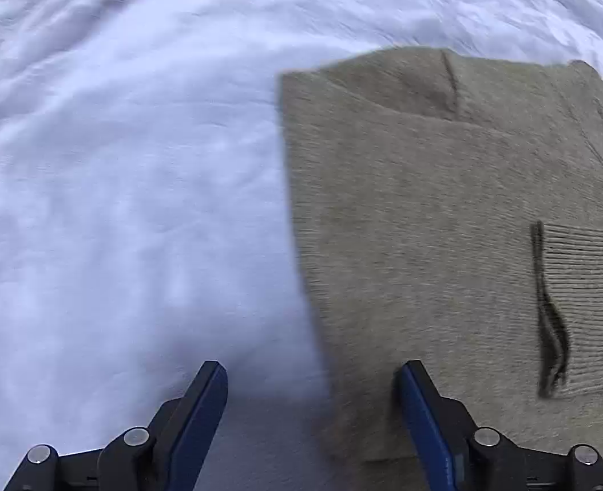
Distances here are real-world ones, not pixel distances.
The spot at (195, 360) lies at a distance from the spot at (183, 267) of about 1.5 inches.
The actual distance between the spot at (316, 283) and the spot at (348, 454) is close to 2.6 inches.
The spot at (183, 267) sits 5.4 inches from the camera.
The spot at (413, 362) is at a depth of 4.3 inches.
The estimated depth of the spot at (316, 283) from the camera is 5.1 inches.
